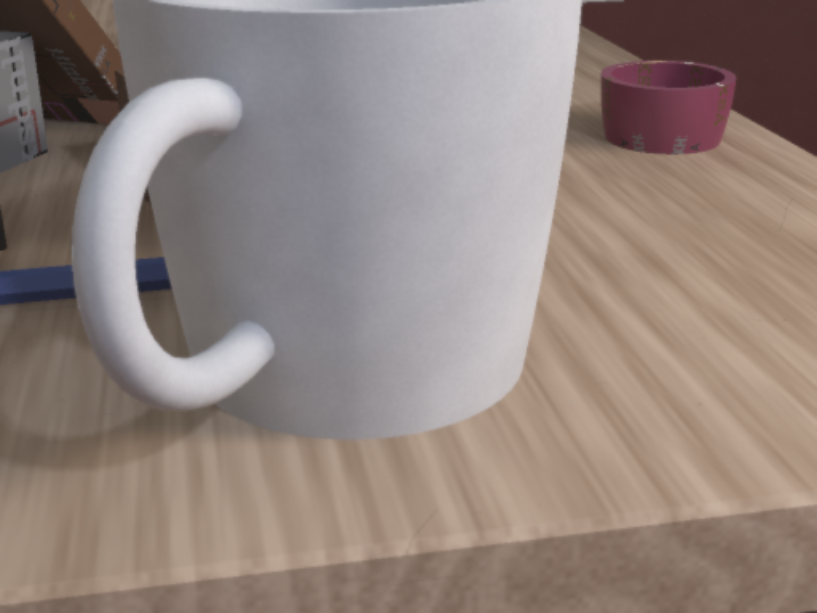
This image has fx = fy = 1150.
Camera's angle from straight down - 66 deg
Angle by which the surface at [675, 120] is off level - 83 deg
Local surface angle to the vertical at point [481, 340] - 8 deg
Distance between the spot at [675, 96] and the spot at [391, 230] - 0.233 m
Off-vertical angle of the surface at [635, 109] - 5 deg
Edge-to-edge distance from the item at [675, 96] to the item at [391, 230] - 0.149 m
